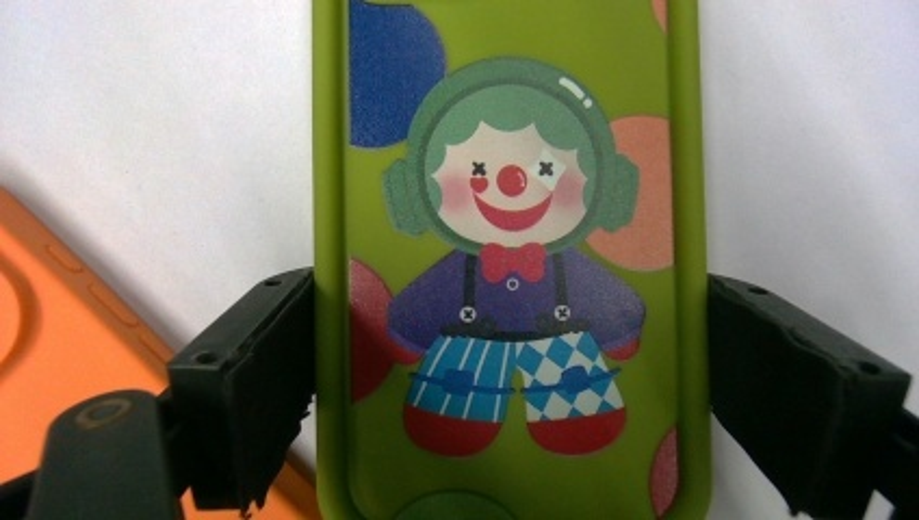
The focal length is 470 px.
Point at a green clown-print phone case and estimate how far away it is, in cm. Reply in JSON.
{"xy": [508, 271], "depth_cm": 7.9}
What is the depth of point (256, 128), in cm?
10.2
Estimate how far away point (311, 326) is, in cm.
7.9
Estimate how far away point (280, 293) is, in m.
0.076
